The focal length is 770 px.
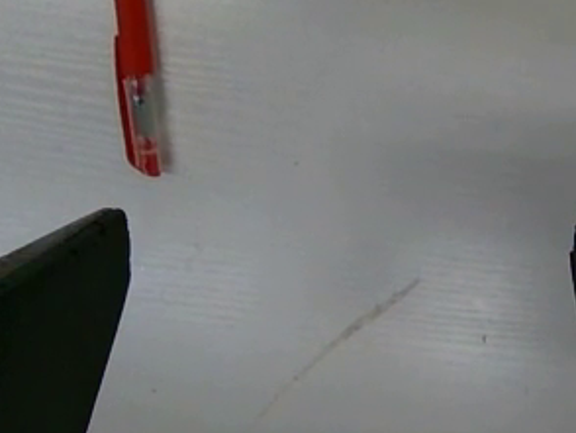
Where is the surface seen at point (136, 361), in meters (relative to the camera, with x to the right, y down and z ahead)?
(-0.058, 0.055, 0.314)

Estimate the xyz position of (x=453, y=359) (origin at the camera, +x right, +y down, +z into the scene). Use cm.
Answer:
(6.3, 5.4, 29.5)

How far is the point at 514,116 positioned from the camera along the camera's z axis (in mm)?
263

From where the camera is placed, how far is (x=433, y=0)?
0.838 feet

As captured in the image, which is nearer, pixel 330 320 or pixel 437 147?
pixel 437 147

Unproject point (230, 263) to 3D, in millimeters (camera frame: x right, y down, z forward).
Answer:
(-21, 17, 296)

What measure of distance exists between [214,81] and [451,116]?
0.09 meters

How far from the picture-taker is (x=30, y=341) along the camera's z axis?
0.380ft

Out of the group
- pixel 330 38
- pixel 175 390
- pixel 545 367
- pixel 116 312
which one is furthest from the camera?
pixel 175 390

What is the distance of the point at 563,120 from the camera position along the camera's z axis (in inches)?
10.27

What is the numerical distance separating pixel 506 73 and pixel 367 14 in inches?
2.08

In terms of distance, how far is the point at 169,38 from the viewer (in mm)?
273

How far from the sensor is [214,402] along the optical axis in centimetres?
31.5

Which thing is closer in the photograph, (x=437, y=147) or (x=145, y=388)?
(x=437, y=147)

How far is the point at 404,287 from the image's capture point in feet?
0.95

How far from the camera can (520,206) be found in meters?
0.27

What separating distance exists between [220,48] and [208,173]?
46 mm

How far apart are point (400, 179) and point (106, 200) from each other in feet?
0.36

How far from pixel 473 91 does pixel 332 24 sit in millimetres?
55

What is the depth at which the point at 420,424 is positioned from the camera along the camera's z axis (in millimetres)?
305

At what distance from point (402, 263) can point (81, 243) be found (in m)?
0.17

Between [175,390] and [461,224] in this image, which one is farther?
[175,390]

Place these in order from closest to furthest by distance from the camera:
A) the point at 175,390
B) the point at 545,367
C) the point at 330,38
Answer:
the point at 330,38 → the point at 545,367 → the point at 175,390
